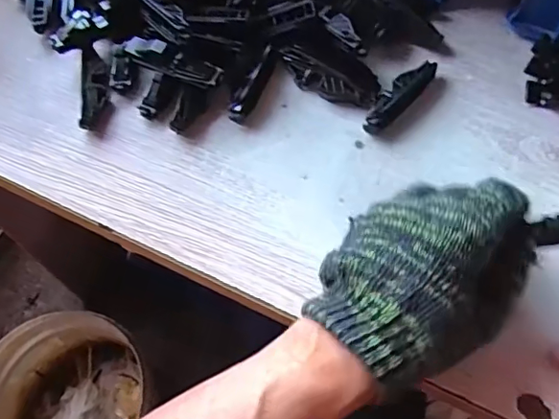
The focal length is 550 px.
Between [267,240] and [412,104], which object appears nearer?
[267,240]

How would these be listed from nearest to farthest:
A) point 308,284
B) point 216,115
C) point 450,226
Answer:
1. point 450,226
2. point 308,284
3. point 216,115

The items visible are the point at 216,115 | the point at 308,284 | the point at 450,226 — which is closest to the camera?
the point at 450,226

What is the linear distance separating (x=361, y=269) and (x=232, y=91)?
0.602 ft

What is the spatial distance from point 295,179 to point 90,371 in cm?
77.4

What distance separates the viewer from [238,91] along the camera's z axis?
0.410 m

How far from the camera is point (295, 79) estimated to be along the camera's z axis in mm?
422

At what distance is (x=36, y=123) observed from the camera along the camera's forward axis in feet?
1.355

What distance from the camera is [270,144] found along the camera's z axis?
0.403 metres

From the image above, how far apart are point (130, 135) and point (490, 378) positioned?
0.979 feet

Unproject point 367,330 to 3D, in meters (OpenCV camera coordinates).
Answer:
(0.046, 0.063, 0.283)

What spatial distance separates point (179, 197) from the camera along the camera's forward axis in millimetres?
387

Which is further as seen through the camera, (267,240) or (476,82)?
(476,82)

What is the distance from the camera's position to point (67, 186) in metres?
0.392

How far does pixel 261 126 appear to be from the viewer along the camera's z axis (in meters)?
0.409

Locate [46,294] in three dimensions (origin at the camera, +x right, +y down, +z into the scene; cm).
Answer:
(-47.7, 17.5, 112.1)

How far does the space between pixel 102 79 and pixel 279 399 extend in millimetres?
274

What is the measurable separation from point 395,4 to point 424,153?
5.04 inches

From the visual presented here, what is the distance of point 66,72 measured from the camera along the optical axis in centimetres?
43.6

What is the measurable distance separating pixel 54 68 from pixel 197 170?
15.5cm

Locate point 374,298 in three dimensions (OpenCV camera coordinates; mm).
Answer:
(51, 47, 290)

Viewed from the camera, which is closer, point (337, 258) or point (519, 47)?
point (337, 258)

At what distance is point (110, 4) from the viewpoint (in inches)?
16.47
